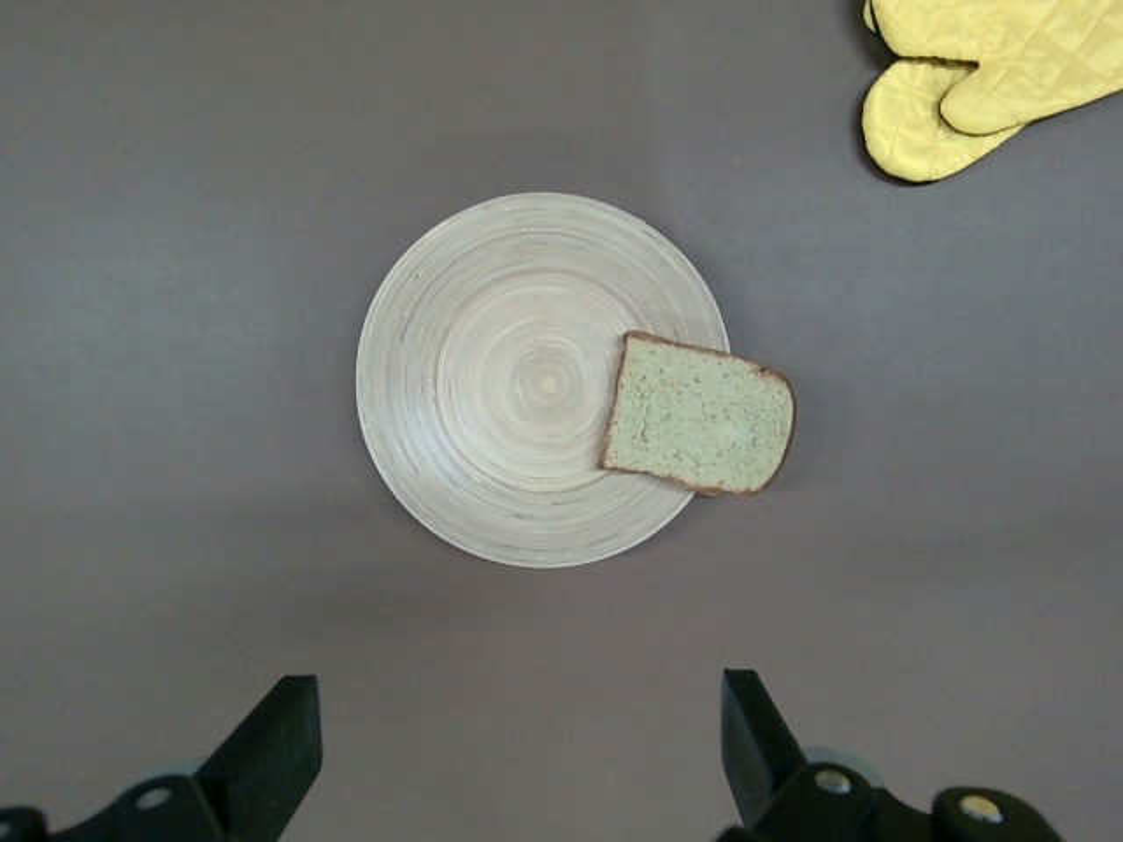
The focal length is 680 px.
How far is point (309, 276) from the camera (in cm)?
58.3
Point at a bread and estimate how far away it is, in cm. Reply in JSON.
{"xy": [699, 420], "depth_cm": 53.2}
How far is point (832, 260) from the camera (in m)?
0.571
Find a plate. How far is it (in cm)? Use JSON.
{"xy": [497, 323], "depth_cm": 56.8}
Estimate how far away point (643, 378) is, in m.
0.546
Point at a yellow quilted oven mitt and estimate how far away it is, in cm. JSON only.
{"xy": [1046, 57], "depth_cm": 52.9}
